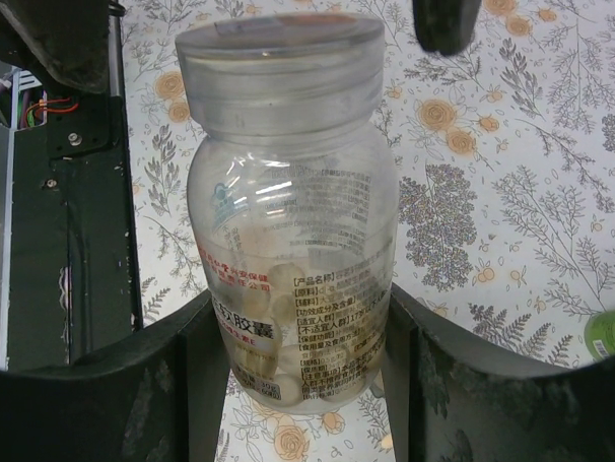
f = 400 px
(1) distance from camera to the surface at (x=399, y=108)?
Solution: 436 mm
(2) Depth of the surface at (x=359, y=93) from the viewer?
Solution: 71 mm
(3) Given the surface at (x=520, y=373) and the surface at (x=187, y=461), return the one farther from the camera.
Solution: the surface at (x=187, y=461)
